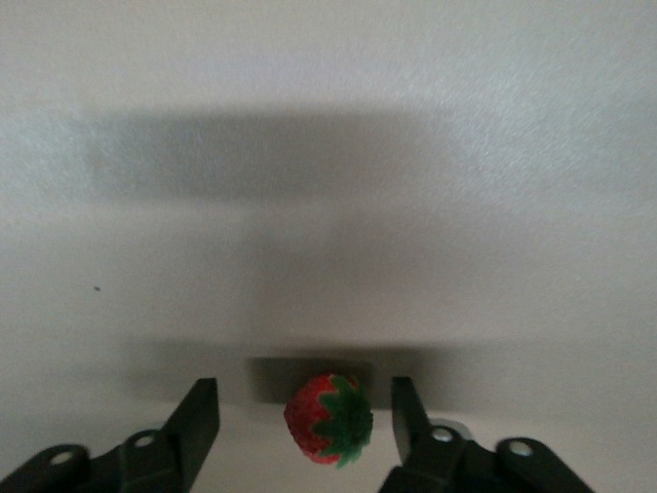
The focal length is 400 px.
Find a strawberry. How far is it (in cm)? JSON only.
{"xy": [330, 418], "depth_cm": 14.1}
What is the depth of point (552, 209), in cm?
14.1
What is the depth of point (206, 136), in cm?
14.7
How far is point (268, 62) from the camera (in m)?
0.14
